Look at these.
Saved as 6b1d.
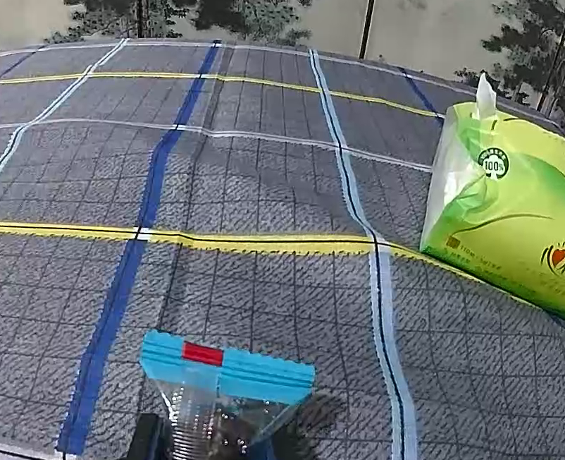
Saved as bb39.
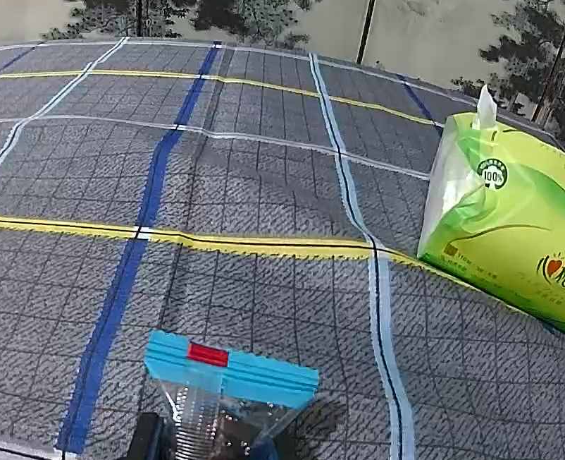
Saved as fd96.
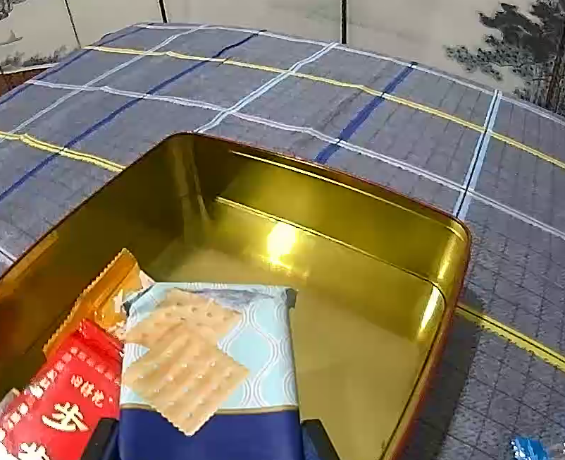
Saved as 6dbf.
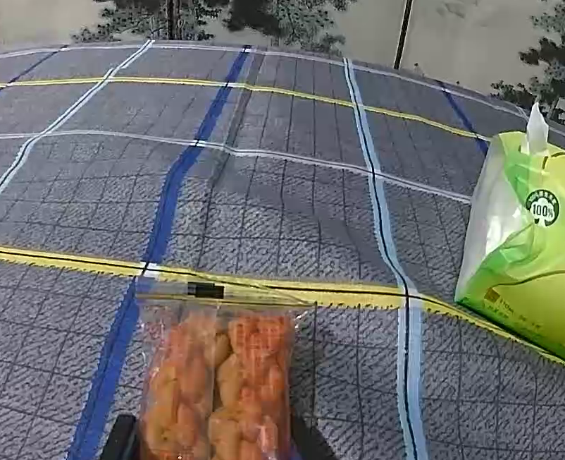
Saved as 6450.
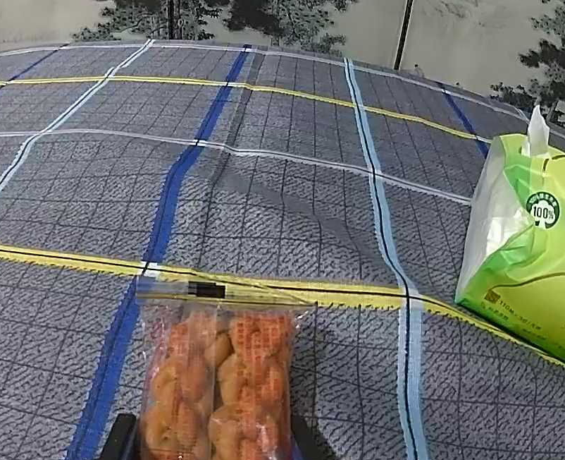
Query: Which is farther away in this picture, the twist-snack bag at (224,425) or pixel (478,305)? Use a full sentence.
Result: Of the twist-snack bag at (224,425) and pixel (478,305), the one farther from the camera is pixel (478,305).
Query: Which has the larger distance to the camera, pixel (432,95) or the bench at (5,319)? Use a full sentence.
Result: Checking pixel (432,95) against the bench at (5,319), the farther from the camera turns out to be pixel (432,95).
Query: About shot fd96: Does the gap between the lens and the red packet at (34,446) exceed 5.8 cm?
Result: yes
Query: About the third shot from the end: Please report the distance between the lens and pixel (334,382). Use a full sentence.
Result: The image puts pixel (334,382) at a depth of 18.6 cm.
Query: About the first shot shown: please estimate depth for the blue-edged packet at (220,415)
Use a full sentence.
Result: Along the camera's viewing axis, the blue-edged packet at (220,415) is 9.5 cm out.
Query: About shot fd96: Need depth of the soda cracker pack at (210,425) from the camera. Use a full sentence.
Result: From the lens, the soda cracker pack at (210,425) is about 10.3 cm away.
